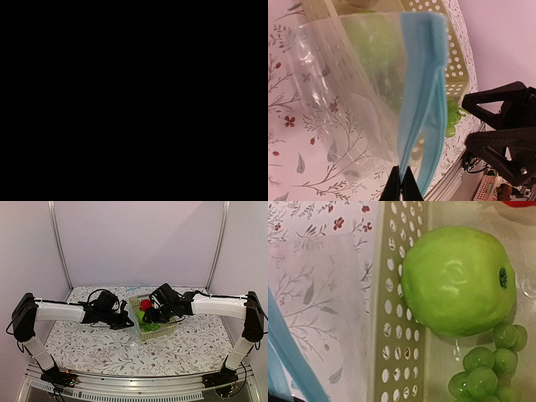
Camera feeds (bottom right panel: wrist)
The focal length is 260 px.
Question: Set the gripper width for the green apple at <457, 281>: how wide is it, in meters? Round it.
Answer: About 0.08 meters across.

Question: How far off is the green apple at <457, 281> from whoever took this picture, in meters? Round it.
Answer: 0.14 meters.

